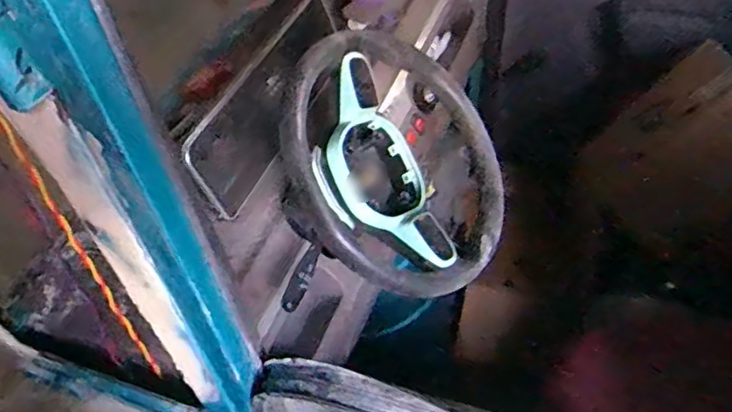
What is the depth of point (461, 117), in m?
0.725
